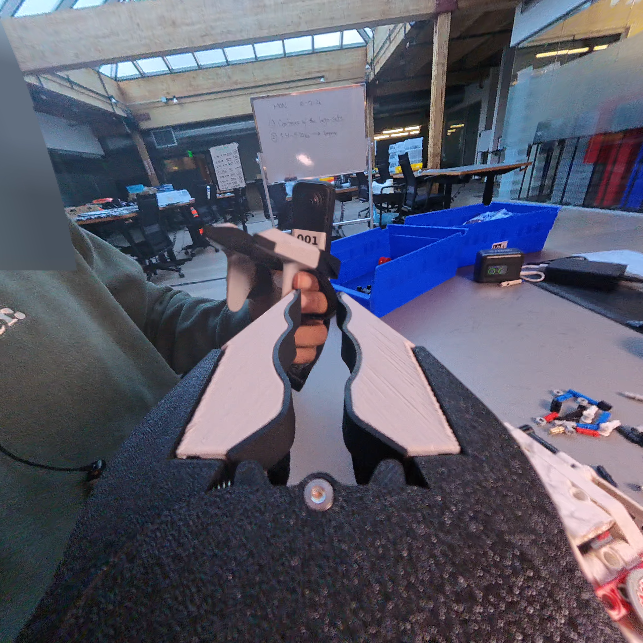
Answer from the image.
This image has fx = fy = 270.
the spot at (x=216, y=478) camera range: 0.2 feet.
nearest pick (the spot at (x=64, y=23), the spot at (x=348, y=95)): The spot at (x=348, y=95).
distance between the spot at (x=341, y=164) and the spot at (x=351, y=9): 12.5 feet.
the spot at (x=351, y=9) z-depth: 13.5 feet.
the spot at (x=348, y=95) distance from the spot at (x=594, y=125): 12.7 feet.
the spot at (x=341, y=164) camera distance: 7.7 feet.
